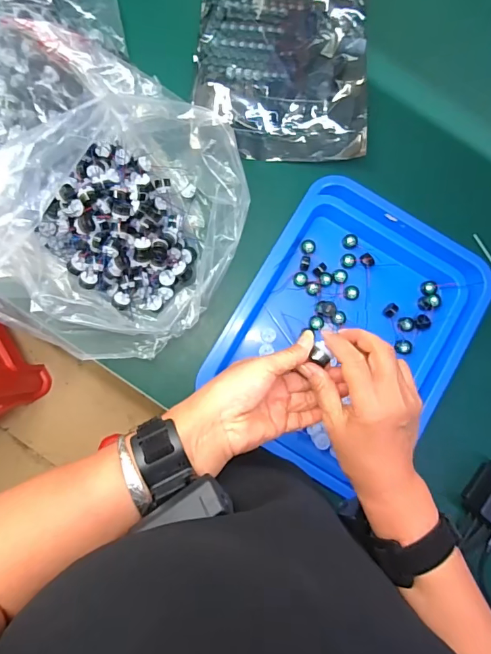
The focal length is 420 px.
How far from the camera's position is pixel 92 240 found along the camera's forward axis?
20.61 inches

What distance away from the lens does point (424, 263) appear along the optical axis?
61.2cm

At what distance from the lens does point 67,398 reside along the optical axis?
1332 mm

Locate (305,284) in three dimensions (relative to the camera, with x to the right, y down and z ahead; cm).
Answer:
(8.5, -6.2, 60.5)

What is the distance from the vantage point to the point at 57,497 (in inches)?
11.65

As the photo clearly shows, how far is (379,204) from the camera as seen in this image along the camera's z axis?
61.4cm

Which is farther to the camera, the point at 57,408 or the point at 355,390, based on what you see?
the point at 57,408

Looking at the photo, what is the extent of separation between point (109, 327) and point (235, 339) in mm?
169

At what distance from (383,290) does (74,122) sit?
0.453 meters

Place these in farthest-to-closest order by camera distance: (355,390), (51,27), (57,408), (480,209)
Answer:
(57,408), (480,209), (51,27), (355,390)

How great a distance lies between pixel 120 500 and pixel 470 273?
21.67 inches

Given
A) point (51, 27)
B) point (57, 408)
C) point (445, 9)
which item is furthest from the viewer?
point (57, 408)

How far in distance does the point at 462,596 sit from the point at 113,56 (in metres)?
0.684

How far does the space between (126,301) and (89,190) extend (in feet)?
0.493

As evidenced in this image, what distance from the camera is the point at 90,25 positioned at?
57.2 cm

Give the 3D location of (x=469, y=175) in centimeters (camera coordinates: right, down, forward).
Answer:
(40.8, -27.8, 77.1)

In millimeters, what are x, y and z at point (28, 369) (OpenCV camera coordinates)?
(-661, 126, 1272)

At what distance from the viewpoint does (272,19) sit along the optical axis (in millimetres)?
595

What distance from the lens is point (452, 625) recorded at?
13.12 inches

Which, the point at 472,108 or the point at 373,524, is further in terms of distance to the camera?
the point at 472,108

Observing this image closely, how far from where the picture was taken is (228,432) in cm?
34.0

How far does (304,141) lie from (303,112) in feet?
0.140

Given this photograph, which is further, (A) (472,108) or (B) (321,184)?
(A) (472,108)
